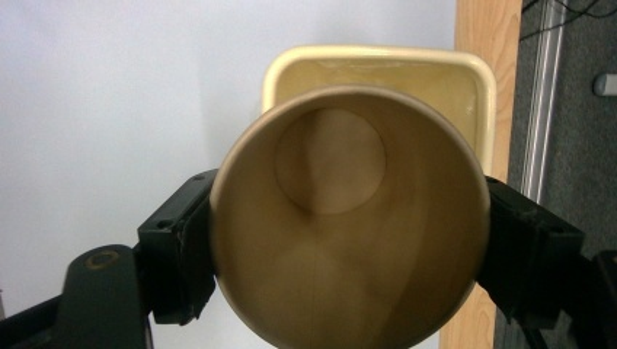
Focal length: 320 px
Q1. Of the point at (291, 192) and the point at (483, 143), which is a longer way from the camera?
A1. The point at (483, 143)

Q2. Locate a paper cup and estimate the distance from the camera (centimeters).
A2. (348, 218), 16.1 cm

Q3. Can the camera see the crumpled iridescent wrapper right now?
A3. No

